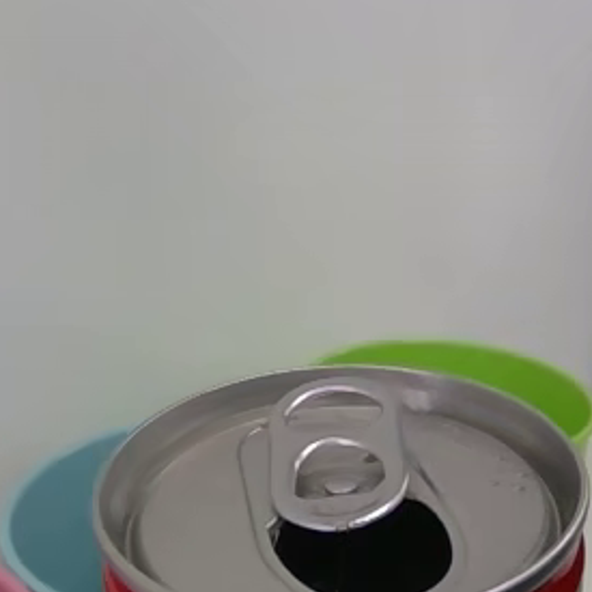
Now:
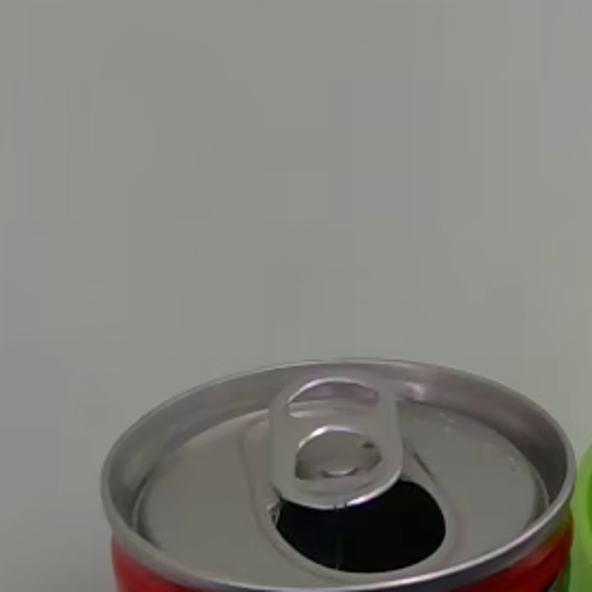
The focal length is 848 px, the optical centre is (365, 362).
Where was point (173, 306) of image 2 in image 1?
[66, 278]
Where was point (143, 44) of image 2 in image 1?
[48, 138]
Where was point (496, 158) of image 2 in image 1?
[256, 210]
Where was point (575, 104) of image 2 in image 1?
[306, 182]
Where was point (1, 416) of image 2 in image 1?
out of view
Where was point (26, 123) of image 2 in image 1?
out of view
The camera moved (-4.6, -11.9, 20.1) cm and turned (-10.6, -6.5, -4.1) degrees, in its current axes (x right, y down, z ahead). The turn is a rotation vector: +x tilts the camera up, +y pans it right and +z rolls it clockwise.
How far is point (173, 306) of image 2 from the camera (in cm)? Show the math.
Same point in image 1: (66, 278)
Lens distortion: small
Corrected for the turn = (66, 278) rotated by (10.6, 6.5, 4.1) degrees = (174, 102)
Parallax in y = 102 − 306 = -204 px
Pixels from centre = 102 − 362 = -260 px
Depth = (focal length × move down − pixels from centre × move ahead) / parallax = (848 × (-11.9) − (-260) × 20.1) / (-204) = (-10091.2 − (-5226)) / (-204) = -4865.2 / (-204) = 23.8 cm
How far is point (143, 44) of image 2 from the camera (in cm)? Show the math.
Same point in image 1: (48, 138)
Lens distortion: small
Corrected for the turn = (48, 138) rotated by (10.6, 6.5, 4.1) degrees = (158, -49)
Parallax in y = -49 − 44 = -93 px
Pixels from centre = -49 − 362 = -411 px
Depth = (focal length × move down − pixels from centre × move ahead) / parallax = (848 × (-11.9) − (-411) × 20.1) / (-93) = (-10091.2 − (-8261.1)) / (-93) = -1830.1 / (-93) = 19.7 cm
